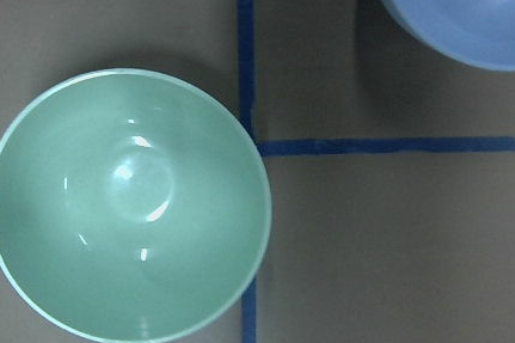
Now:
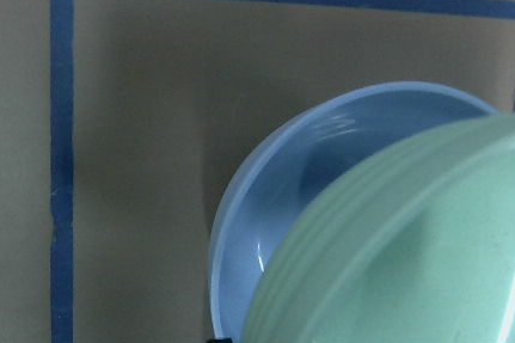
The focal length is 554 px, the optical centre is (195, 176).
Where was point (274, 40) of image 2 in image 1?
out of view
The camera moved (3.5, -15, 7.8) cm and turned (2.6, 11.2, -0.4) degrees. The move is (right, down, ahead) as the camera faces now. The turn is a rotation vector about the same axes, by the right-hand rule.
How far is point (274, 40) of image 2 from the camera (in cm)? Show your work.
Same point in image 1: out of view, so can't triangulate
Depth by eye ≈ 26.3 cm
